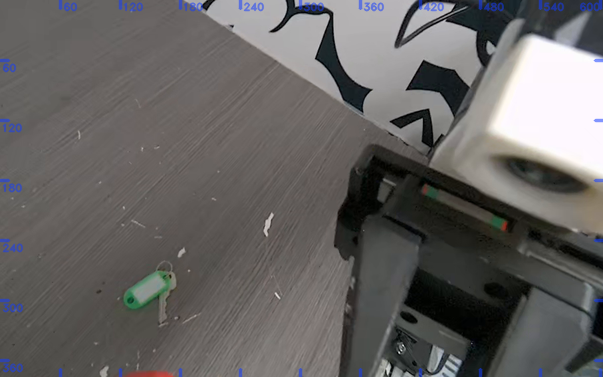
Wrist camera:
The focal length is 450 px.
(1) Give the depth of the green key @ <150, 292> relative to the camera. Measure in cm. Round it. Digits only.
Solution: 44
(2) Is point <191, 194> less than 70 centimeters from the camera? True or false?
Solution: true
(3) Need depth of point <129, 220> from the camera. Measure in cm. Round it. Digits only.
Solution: 49
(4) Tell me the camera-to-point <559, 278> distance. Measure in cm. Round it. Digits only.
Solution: 14
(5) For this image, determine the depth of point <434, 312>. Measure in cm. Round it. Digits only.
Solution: 18
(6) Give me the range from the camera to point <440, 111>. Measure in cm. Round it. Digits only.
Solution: 75
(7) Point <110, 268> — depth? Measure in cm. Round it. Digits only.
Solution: 45
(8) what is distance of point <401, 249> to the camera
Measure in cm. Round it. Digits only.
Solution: 15
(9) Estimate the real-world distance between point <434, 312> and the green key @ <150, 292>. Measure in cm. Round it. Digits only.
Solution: 34
